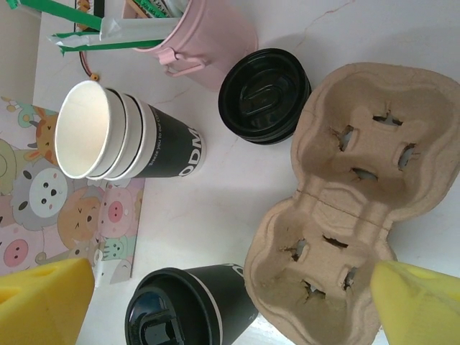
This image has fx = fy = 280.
[request] Which way, right or left, should you tell someone standing in front of the camera and facing it to turn so the brown pulp cup carrier is straight ahead?
[reply] Left.
[request] If the black lid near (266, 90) and the brown pulp cup carrier swapped places, would the black lid end up farther left in the picture?
[reply] No.
